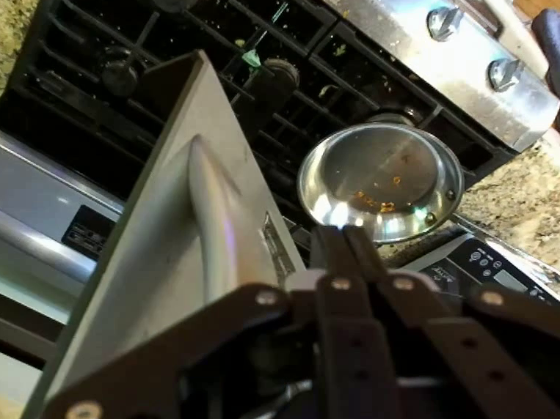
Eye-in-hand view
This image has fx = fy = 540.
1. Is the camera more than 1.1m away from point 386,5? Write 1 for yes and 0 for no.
0
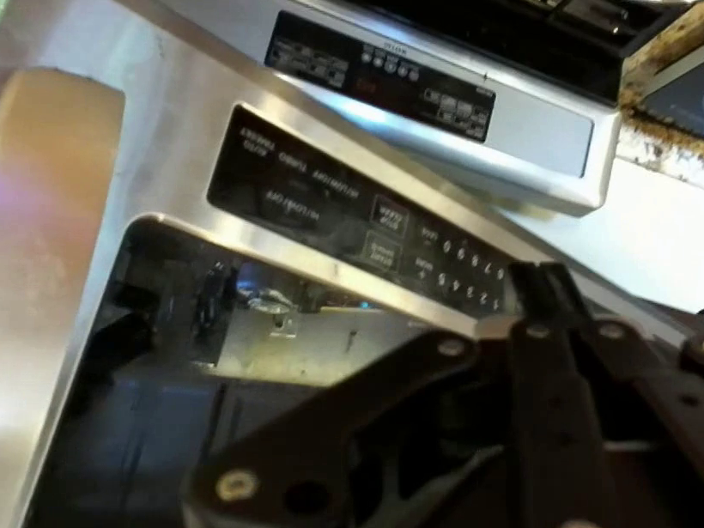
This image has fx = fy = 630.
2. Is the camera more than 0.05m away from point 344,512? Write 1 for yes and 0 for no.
1
